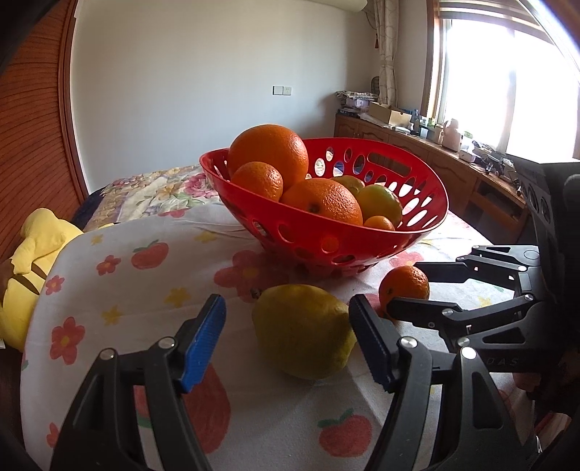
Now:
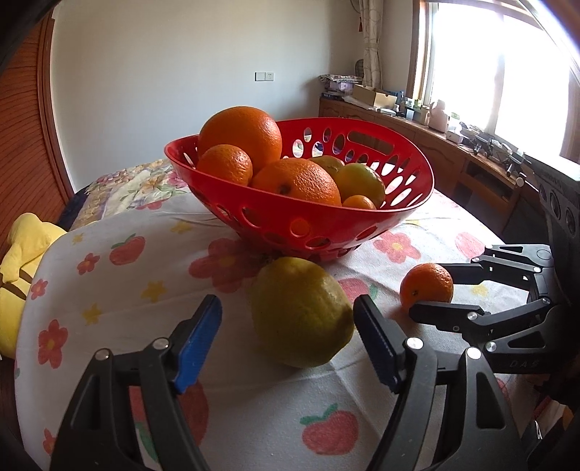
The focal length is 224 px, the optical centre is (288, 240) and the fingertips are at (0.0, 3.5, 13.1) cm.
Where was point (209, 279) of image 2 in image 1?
[234, 289]
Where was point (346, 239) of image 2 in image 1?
[368, 257]
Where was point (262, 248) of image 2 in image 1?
[286, 262]
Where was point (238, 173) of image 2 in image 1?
[272, 190]
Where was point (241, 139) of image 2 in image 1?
[272, 157]
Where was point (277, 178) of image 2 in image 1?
[307, 197]
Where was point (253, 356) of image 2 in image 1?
[275, 363]
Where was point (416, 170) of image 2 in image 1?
[432, 192]
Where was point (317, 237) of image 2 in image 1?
[343, 254]
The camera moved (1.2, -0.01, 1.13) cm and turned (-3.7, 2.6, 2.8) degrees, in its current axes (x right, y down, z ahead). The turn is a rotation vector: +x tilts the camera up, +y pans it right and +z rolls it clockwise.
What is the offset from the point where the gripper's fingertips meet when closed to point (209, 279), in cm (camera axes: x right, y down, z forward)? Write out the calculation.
In image 1: (234, 289)
Lens distortion: too large to triangulate
Depth by eye: about 18.2 cm
Right of the camera: about -6.7 cm
Down from the camera: about 3.4 cm
Offset = (right, down, depth) - fingertips = (-6.7, 3.4, 18.2) - (0.0, 3.5, 13.1) = (-6.7, -0.1, 5.1) cm
Would closing now pinch that exact spot? no
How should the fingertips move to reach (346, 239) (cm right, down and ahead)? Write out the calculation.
In image 1: (368, 257)
Lens distortion: too large to triangulate
Depth by eye: about 13.4 cm
Right of the camera = (x - centre x) * depth / focal length = (346 - 288) * 13.4 / 224 = 3.5 cm
Down from the camera = (y - centre y) * depth / focal length = (239 - 240) * 13.4 / 224 = -0.1 cm
Offset = (right, down, depth) - fingertips = (3.5, -0.1, 13.4) - (0.0, 3.5, 13.1) = (3.5, -3.6, 0.3) cm
Would closing now pinch that exact spot? no
